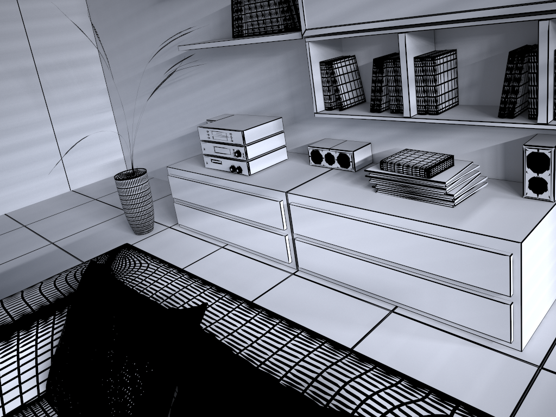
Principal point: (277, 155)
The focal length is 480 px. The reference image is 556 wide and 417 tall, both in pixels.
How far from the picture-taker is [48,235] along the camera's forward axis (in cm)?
357

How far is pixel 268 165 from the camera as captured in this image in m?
2.86

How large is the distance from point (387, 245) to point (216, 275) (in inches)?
41.1

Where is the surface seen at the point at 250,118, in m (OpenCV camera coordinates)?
(-0.18, -0.23, 3.00)

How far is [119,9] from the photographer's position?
13.6 ft

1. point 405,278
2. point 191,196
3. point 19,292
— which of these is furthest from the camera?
point 191,196

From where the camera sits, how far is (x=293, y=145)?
123 inches

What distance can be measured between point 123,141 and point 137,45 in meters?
1.16

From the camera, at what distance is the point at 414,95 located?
213 centimetres

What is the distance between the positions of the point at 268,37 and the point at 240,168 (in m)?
0.76

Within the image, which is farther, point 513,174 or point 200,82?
point 200,82

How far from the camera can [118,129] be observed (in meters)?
4.86

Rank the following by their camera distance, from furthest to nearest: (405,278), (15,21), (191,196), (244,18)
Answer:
(15,21), (191,196), (244,18), (405,278)

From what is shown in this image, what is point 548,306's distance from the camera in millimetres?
1960

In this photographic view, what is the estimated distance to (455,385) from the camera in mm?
1667

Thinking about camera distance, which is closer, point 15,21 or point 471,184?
point 471,184

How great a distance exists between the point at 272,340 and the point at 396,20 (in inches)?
55.1

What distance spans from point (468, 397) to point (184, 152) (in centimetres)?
299

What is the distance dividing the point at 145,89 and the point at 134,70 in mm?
199

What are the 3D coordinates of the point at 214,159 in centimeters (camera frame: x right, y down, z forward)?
(-40, 3, 297)

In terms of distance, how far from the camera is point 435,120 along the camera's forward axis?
2.04m

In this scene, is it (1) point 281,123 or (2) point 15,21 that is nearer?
(1) point 281,123

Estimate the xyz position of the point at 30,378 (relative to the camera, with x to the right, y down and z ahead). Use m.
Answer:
(-0.76, 0.69, 1.47)
